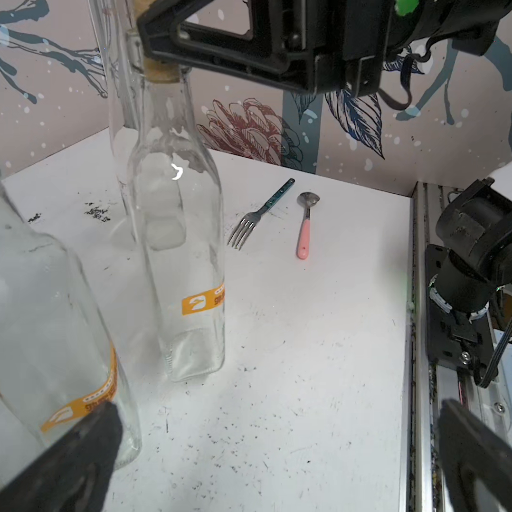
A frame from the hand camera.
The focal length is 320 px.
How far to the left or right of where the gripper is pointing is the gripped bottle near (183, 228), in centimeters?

5.4 cm to the left, roughly.

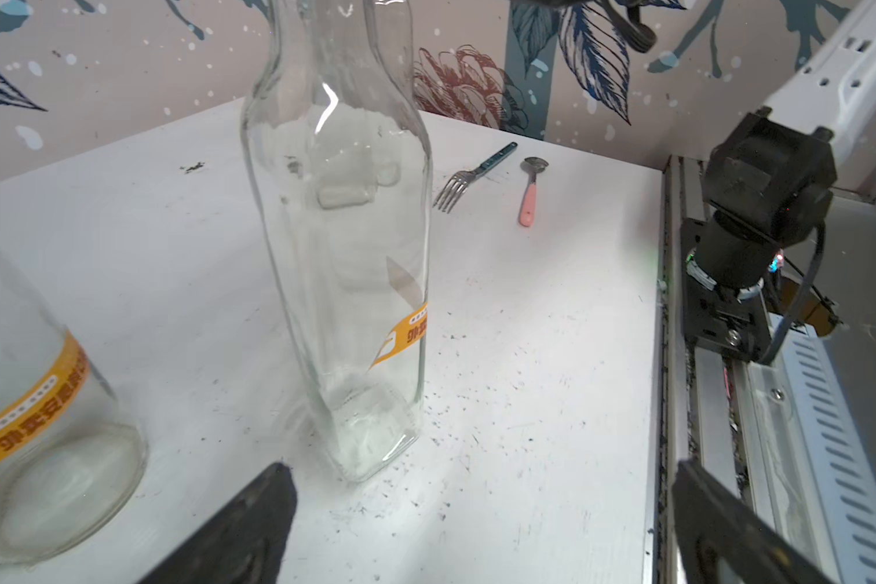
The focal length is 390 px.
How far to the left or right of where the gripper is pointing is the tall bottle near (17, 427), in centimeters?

18.9 cm to the left, roughly.

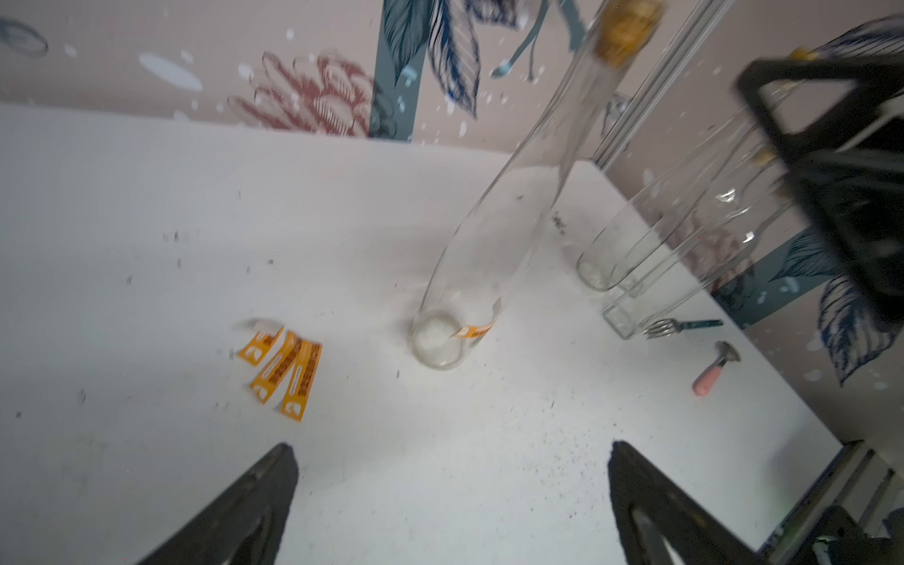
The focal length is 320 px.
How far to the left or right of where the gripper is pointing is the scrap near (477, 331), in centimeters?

2.5 cm to the right, roughly.

